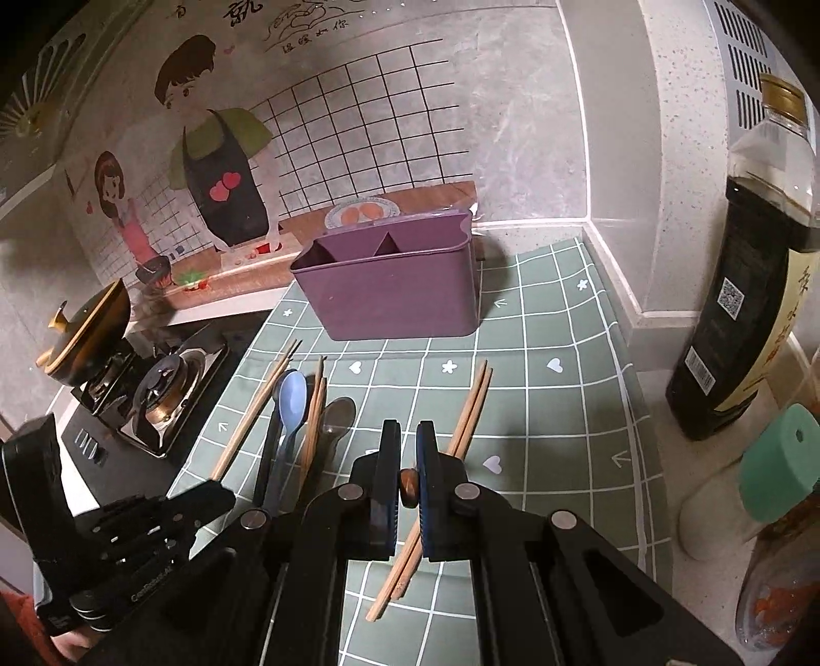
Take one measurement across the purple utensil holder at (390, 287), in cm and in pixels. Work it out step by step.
True span ≈ 13.5 cm
Edge pixels: (378, 220), (393, 339)
Apparent span = √((393 - 378)² + (339 - 220)²) = 120 px
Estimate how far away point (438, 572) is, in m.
0.169
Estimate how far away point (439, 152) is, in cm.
33.4
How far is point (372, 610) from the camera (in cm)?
15.4
